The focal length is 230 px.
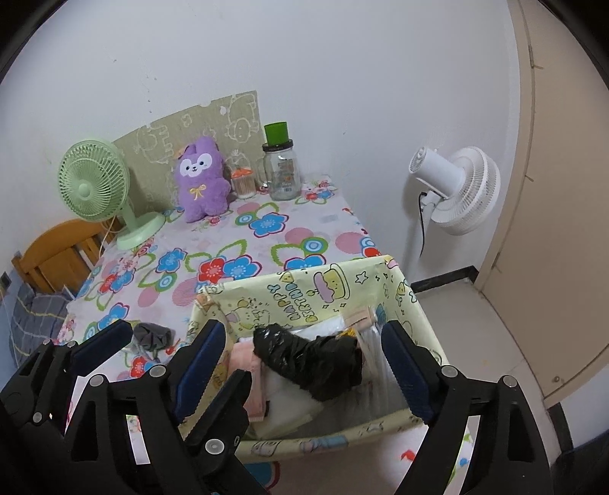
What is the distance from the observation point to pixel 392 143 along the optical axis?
62.7 cm

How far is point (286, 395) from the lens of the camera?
178 mm

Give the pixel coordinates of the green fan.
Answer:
(95, 183)

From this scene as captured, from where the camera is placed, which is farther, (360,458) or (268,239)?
(268,239)

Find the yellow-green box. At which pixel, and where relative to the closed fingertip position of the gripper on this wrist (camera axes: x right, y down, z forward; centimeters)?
(305, 289), offset (0.1, -0.9, 9.5)

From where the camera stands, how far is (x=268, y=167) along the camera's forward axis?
506mm

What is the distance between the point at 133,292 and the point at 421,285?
3.998ft

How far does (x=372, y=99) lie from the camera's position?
53.4 cm

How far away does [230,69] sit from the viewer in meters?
0.432

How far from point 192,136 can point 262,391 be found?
2.079 feet

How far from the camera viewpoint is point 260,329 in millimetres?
211

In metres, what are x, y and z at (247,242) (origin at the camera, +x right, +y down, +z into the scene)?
(-0.105, -0.036, 0.439)

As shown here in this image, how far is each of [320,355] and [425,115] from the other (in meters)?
0.770

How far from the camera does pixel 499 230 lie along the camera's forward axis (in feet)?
2.767

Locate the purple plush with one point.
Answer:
(202, 179)

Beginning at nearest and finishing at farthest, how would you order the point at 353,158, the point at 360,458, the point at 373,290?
the point at 360,458
the point at 373,290
the point at 353,158

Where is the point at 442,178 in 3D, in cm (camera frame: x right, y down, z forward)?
(38.0, -22.6, 52.7)

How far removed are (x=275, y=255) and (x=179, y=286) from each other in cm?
17.8

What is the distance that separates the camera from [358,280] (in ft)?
0.739

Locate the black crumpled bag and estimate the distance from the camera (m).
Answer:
(308,362), 0.171 m

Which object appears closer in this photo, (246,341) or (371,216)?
(246,341)

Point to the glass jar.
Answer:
(282, 175)
